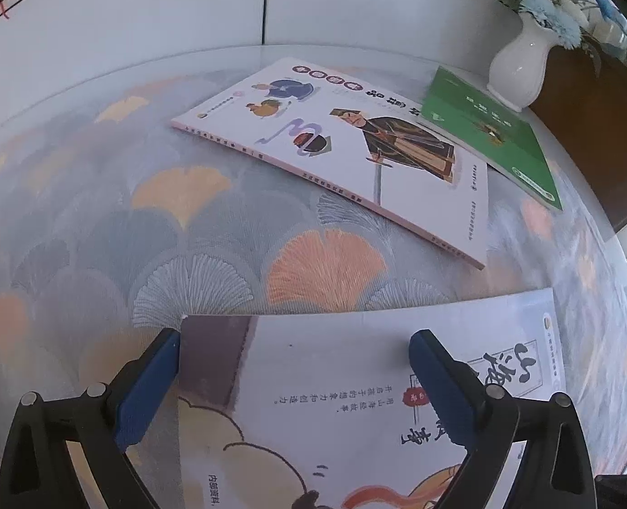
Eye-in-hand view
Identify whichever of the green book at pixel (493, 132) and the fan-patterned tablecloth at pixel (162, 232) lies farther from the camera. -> green book
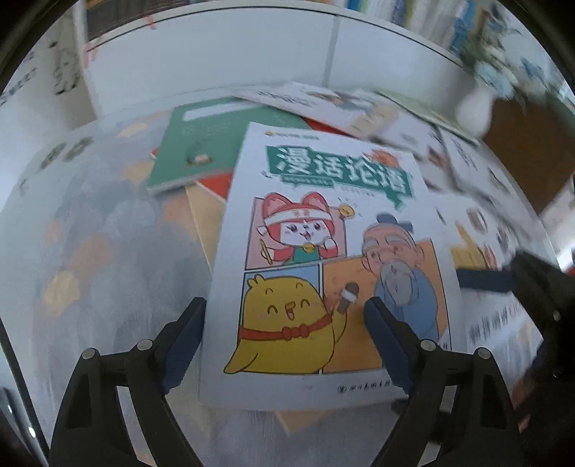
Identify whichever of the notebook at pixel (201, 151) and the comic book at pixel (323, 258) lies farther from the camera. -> notebook
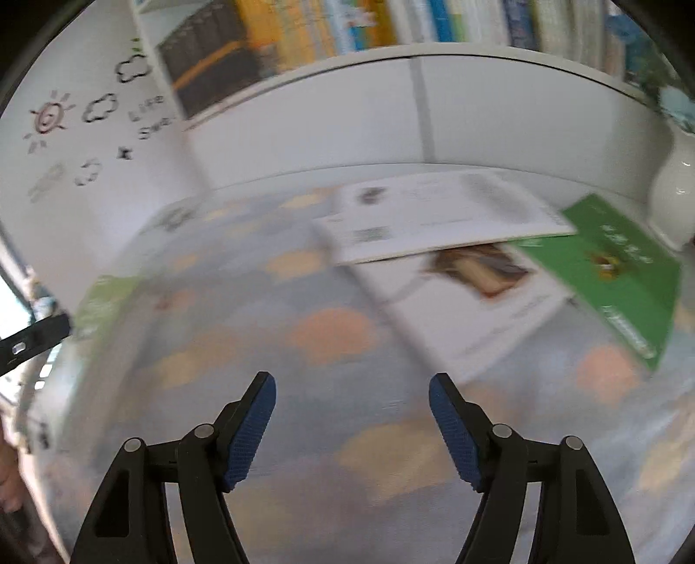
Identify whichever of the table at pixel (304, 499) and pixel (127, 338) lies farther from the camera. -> pixel (127, 338)
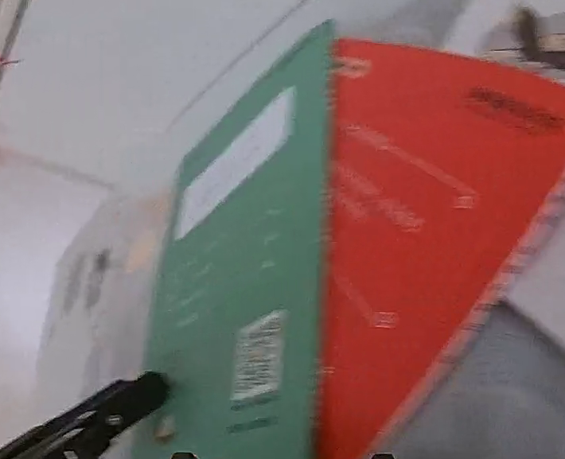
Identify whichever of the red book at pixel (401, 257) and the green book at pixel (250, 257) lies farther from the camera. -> green book
